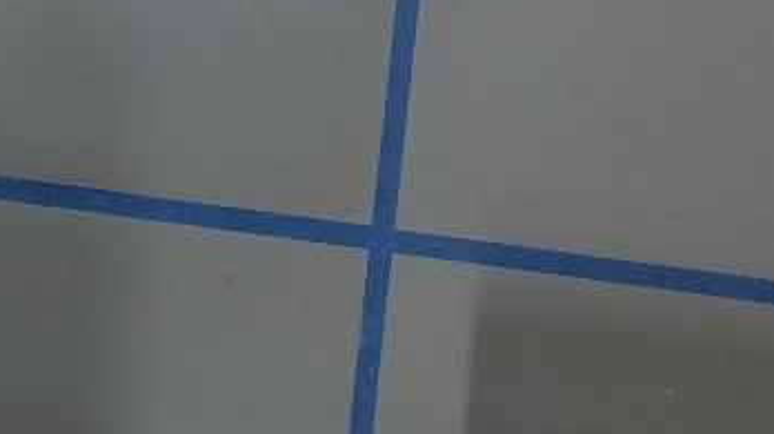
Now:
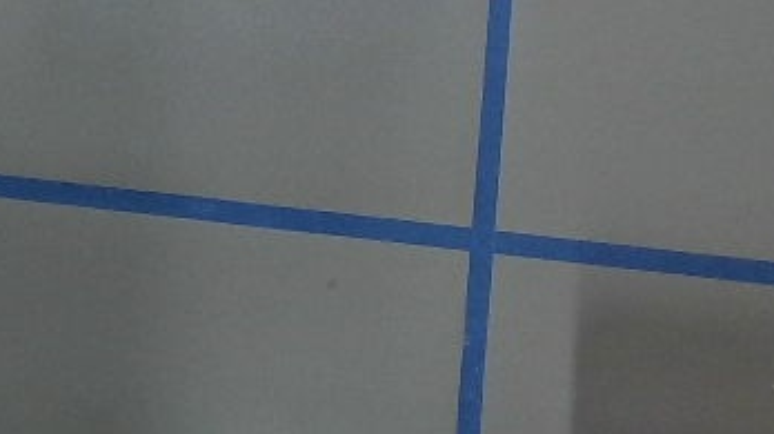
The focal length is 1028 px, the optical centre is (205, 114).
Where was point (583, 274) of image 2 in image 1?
[482, 274]
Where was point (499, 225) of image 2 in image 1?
[398, 224]
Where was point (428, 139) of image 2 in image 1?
[330, 134]
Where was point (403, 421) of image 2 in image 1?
[296, 420]
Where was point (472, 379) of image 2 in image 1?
[367, 378]
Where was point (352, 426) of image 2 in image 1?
[244, 423]
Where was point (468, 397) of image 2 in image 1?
[362, 396]
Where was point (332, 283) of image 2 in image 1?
[229, 279]
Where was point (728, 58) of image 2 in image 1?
[634, 60]
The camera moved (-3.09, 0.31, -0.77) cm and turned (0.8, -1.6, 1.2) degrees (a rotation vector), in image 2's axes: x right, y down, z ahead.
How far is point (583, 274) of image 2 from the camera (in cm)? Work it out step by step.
In image 1: (482, 274)
Lens distortion: small
Without the rotation = (482, 274) rotated by (-0.8, 1.6, -1.2) degrees = (517, 284)
Shift in x = 517 - 583 = -66 px
Pixels from centre = 517 - 205 = 312 px
Depth = (focal length × move right - pixels from centre × move ahead) / shift = (1028 × (-3.09) - 312 × (-0.77)) / (-66) = (-3176.52 - (-240.24)) / (-66) = -2936.28 / (-66) = 44.5 cm
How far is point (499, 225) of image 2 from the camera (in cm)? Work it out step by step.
In image 1: (398, 224)
Lens distortion: small
Without the rotation = (398, 224) rotated by (-0.8, 1.6, -1.2) degrees = (431, 235)
Shift in x = 431 - 499 = -68 px
Pixels from centre = 431 - 205 = 226 px
Depth = (focal length × move right - pixels from centre × move ahead) / shift = (1028 × (-3.09) - 226 × (-0.77)) / (-68) = (-3176.52 - (-174.02)) / (-68) = -3002.5 / (-68) = 44.2 cm
